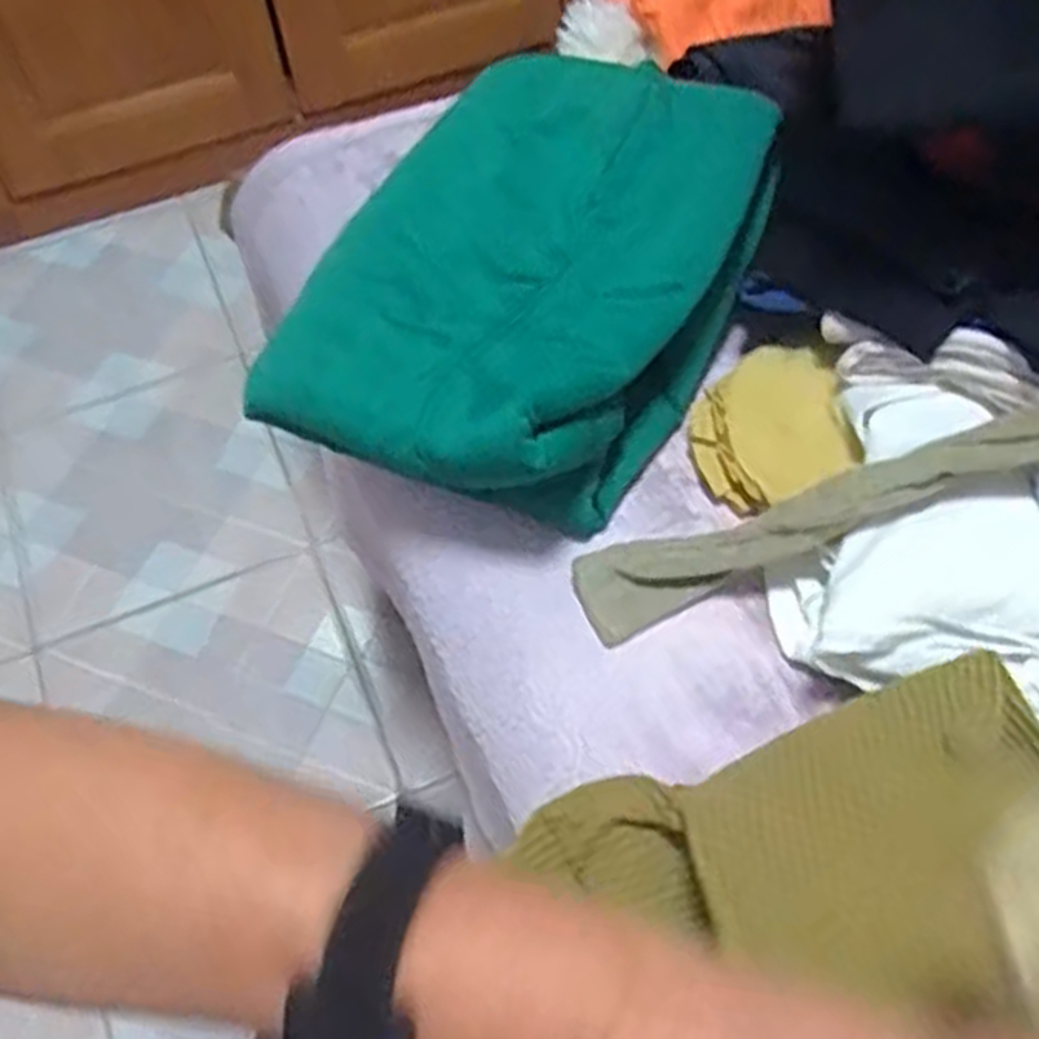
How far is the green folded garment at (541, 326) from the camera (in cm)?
63.7
